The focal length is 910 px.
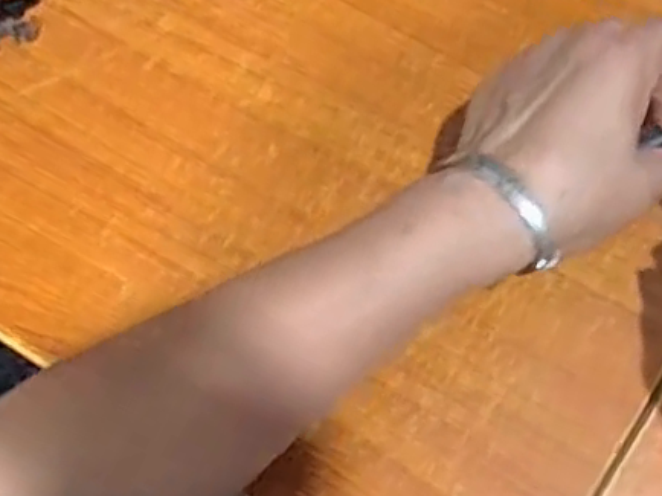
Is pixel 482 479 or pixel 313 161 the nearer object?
pixel 482 479

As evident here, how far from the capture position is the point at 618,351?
1.250 feet

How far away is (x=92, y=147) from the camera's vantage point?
468mm

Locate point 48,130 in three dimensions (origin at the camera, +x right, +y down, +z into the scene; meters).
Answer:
(-0.136, -0.056, 0.473)

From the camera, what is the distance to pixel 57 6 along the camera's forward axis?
19.90 inches

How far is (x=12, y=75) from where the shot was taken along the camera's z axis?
0.49 meters

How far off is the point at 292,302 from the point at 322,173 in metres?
0.14

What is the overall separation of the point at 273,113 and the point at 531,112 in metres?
0.15

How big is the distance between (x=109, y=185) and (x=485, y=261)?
21.2 cm

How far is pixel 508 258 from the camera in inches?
12.86

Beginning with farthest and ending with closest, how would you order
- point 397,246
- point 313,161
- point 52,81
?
point 52,81
point 313,161
point 397,246

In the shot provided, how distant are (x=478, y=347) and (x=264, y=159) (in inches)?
5.44

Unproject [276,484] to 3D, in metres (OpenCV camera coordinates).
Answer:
(-0.023, 0.102, 0.387)

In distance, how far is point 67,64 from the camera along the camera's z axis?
0.49 metres

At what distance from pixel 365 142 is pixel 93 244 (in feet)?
0.45

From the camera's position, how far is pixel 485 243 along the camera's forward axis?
323 mm

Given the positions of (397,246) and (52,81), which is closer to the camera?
(397,246)

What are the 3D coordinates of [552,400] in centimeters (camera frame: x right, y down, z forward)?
(9.6, 6.6, 37.8)

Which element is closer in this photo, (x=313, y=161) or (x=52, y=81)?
(x=313, y=161)

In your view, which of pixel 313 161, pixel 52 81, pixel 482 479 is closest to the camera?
pixel 482 479

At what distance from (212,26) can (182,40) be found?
0.67 inches

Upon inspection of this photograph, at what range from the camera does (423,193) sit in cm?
33.5

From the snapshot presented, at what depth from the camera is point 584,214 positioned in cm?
33.0
